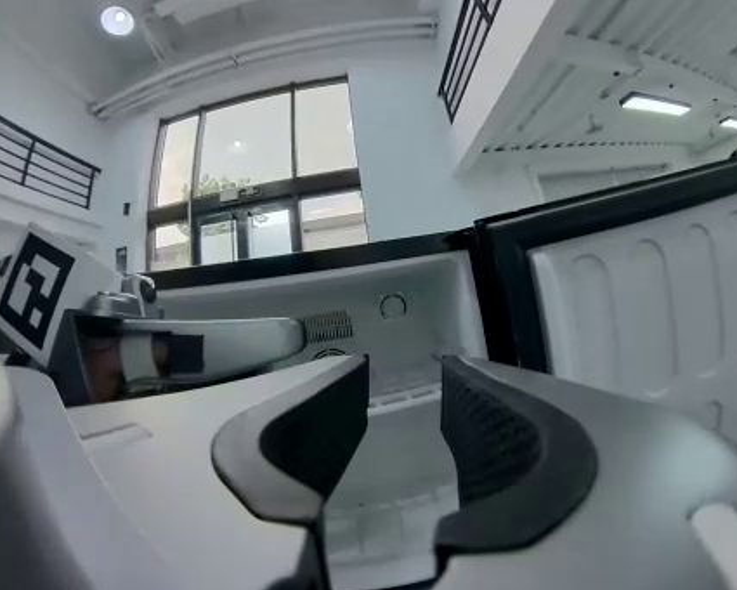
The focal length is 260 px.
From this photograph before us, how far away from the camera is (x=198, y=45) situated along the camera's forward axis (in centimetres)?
258.8

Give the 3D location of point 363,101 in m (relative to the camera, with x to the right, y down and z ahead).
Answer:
(-0.140, -2.591, 2.944)

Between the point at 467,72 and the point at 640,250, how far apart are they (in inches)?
118.72

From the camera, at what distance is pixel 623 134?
7.207ft

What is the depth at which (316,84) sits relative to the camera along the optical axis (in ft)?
10.464

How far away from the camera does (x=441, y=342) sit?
390 mm

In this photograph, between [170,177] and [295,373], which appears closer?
[295,373]

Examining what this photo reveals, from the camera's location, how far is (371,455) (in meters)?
0.472

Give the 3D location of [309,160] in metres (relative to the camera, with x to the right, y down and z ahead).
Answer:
(-0.865, -1.817, 3.300)

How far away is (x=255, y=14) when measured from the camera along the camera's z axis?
92.25 inches

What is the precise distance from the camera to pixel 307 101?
127.00 inches

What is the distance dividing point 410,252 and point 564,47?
2096mm

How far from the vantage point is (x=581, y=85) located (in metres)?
1.418

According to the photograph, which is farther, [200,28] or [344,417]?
[200,28]

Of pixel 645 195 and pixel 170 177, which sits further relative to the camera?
pixel 170 177

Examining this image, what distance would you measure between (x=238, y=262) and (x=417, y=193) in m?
3.086

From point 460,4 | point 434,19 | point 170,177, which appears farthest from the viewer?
point 170,177

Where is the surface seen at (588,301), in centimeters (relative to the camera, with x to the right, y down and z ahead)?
(18.5, 1.5, 18.2)

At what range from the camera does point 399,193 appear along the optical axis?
3023 millimetres

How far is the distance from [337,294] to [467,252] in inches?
10.32

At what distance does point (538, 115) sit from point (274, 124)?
360.0 cm

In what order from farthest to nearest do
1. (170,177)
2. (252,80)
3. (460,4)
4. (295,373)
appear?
1. (170,177)
2. (252,80)
3. (460,4)
4. (295,373)

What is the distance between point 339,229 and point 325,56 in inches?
106.27
